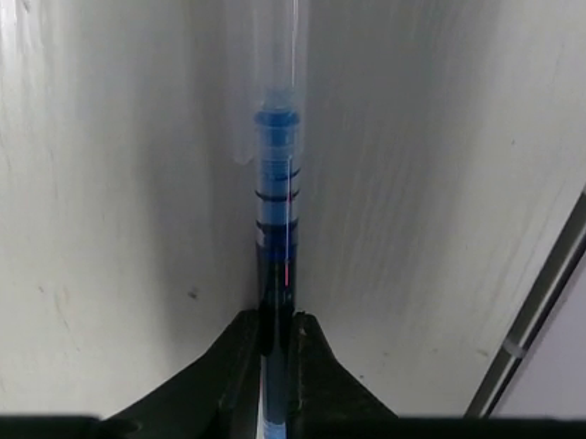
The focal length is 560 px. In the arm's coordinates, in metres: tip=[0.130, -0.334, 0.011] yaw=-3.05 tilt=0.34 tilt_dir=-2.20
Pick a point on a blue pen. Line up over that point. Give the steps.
Blue pen: pixel (276, 187)
Where the gripper would land: (277, 324)
Error right in the image ≈ 0.000 m
Error up in the image ≈ 0.043 m
Image right, in the arm's axes = (cos(yaw), sin(yaw)) = (cos(-3.05), sin(-3.05)) = (-0.996, -0.091)
Image up, in the arm's axes = (-sin(yaw), cos(yaw)) = (0.091, -0.996)
Move = error right × image right + error up × image up = 0.000 × (-0.996, -0.091) + 0.043 × (0.091, -0.996) = (0.004, -0.043) m
New position = tip + move = (0.130, -0.334) + (0.004, -0.043) = (0.134, -0.377) m
Distance to move = √(0.004² + (-0.043)²) = 0.043 m
Lined up before moving (within 0.02 m)? 0.043 ≥ 0.02, so no
